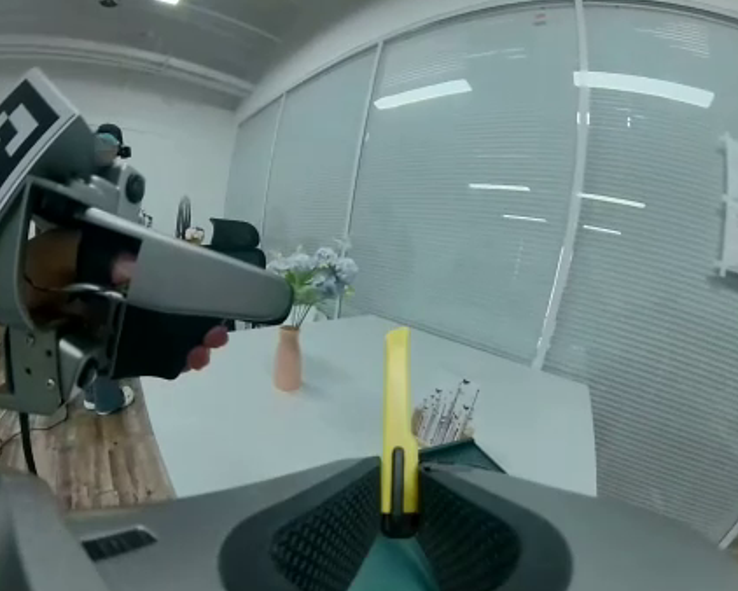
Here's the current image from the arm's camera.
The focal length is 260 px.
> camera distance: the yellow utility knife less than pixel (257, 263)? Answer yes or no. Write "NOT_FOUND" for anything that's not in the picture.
yes
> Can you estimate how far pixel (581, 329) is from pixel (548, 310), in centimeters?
13.5 centimetres
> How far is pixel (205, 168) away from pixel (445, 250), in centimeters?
316.3 centimetres
